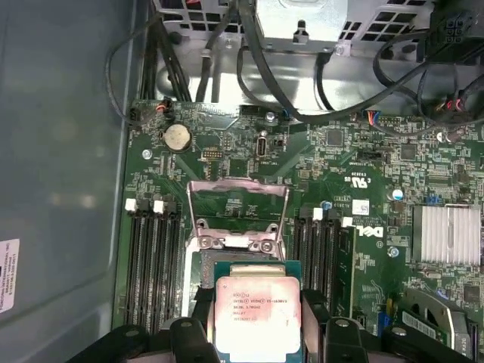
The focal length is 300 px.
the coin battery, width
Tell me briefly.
In reality, the coin battery is 0.9 inches wide.
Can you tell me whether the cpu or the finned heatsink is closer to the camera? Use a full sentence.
Between the cpu and the finned heatsink, the lens is nearest to the cpu.
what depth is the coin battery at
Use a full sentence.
The image puts the coin battery at a depth of 9.1 inches.
